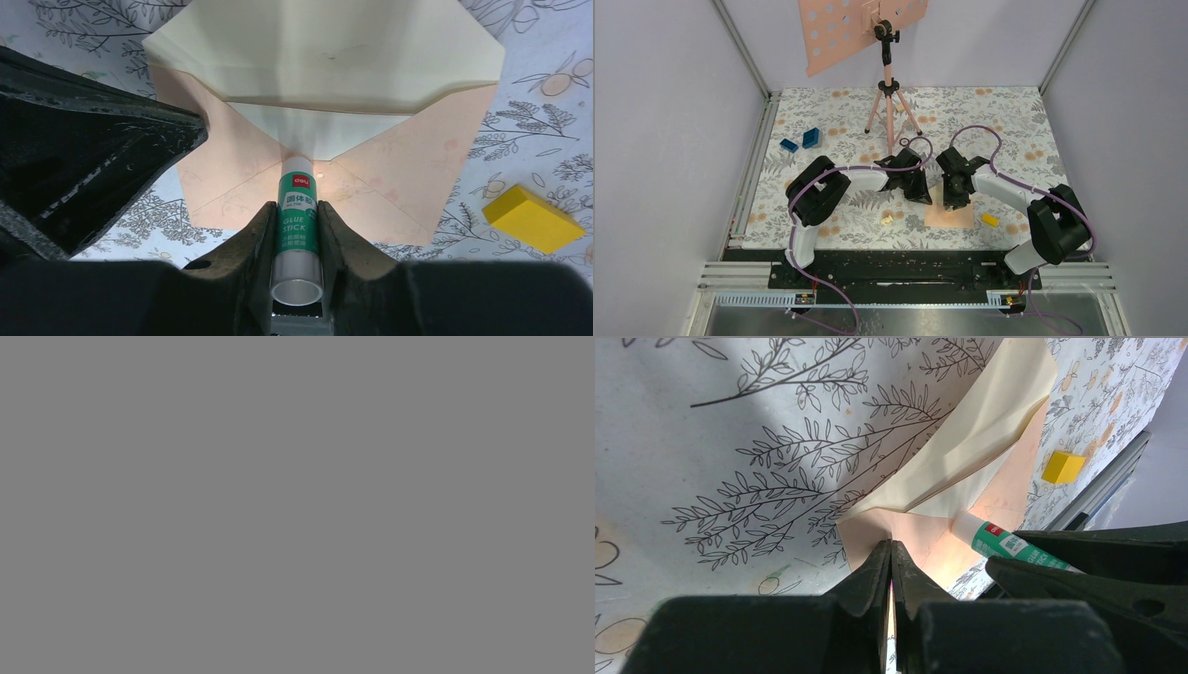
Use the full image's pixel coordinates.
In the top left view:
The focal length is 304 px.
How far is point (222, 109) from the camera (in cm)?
15.3
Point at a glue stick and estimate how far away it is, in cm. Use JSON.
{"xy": [299, 234], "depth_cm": 12.1}
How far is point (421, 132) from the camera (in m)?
0.15
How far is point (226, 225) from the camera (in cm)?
20.4
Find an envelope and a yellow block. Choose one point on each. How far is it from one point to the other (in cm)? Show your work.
Envelope: pixel (420, 176), depth: about 17.1 cm
Yellow block: pixel (533, 219), depth: about 16.8 cm
Difference in the image plane: about 6.8 cm
Depth difference = 17.1 - 16.8 = 0.3 cm
Straight-line distance = sqrt(difference in the image plane^2 + depth difference^2) = sqrt(6.8^2 + 0.3^2) = 6.8 cm
